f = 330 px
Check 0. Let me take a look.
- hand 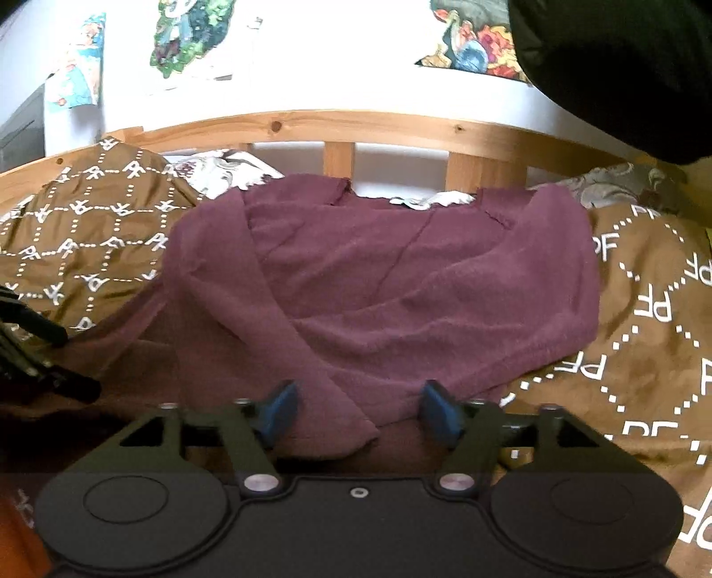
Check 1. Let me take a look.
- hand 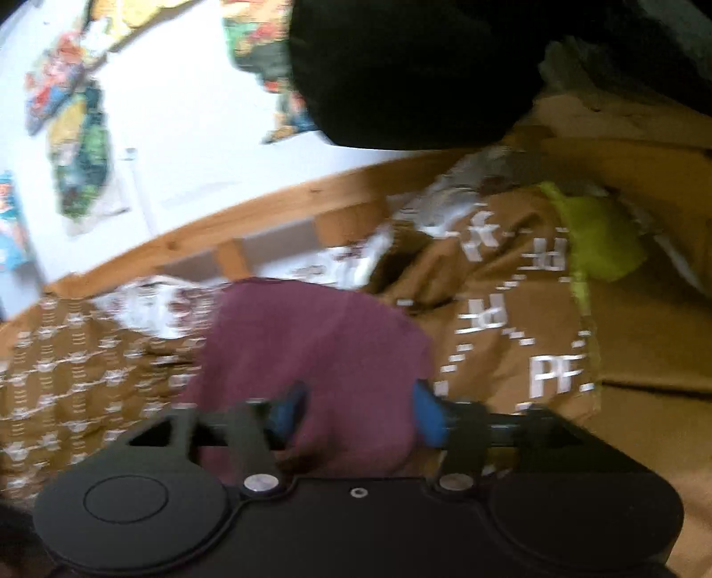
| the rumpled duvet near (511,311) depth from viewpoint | 8.4in |
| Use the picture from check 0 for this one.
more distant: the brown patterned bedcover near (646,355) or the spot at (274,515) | the brown patterned bedcover near (646,355) |
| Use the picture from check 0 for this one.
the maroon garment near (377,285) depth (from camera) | 10.9in |
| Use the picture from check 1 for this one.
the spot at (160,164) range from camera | 21.2in |
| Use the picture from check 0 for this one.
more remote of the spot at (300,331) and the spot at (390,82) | the spot at (390,82) |
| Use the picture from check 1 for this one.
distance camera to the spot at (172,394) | 14.1in |
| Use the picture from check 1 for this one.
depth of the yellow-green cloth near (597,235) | 8.2in |
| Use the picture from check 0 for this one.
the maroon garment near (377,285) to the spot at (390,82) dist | 15.6in |
